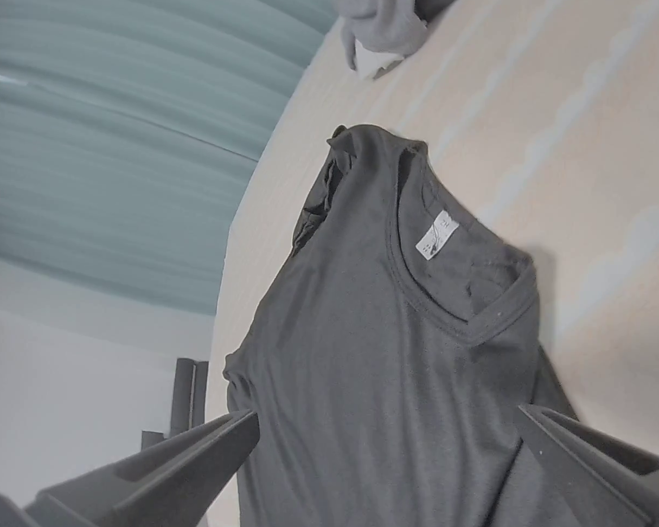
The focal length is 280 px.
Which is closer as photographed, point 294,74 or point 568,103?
point 568,103

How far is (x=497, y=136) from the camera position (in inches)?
6.01

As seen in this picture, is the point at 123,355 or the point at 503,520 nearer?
the point at 503,520

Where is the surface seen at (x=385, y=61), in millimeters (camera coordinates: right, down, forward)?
(61, -252, 302)

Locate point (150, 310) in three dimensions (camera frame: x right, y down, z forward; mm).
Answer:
(-1624, 407, 2347)

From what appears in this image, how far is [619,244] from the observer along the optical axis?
0.08 metres

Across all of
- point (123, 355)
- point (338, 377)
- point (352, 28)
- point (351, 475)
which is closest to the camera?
point (351, 475)

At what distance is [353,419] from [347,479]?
5.1cm

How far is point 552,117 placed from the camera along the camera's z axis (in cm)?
11.8

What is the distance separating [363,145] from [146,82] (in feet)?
5.17

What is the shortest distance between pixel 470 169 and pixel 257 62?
1484 millimetres

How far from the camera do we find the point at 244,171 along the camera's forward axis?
5.432 ft

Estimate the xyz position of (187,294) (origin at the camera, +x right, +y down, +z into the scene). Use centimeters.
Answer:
(-126.5, 26.1, 241.2)

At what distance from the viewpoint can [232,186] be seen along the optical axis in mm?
1722

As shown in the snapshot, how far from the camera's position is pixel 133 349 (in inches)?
82.22

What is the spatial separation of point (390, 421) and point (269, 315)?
305 millimetres

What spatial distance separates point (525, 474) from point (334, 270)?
0.769 ft

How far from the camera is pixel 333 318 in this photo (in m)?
0.27

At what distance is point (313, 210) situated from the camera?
1.142 ft

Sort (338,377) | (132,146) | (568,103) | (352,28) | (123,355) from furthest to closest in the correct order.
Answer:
(123,355) → (132,146) → (352,28) → (338,377) → (568,103)

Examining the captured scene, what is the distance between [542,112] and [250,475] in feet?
1.83

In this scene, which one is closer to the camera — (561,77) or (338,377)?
(561,77)

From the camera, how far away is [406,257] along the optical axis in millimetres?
197
